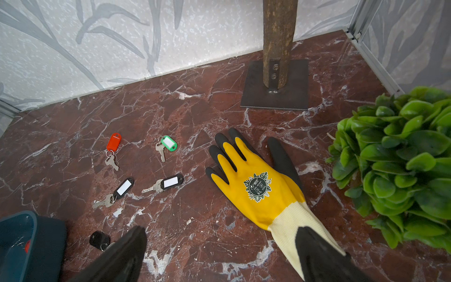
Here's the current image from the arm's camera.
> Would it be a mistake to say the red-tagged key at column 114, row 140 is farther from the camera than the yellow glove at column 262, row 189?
no
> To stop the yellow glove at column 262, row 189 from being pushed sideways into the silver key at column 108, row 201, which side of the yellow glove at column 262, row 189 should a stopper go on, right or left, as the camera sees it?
left
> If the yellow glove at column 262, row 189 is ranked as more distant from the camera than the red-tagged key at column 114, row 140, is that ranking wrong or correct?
wrong
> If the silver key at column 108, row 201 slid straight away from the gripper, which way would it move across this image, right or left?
left
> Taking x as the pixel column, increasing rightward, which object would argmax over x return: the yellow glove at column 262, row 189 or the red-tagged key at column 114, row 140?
the yellow glove
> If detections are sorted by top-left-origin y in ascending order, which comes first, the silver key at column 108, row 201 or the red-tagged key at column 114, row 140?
the red-tagged key
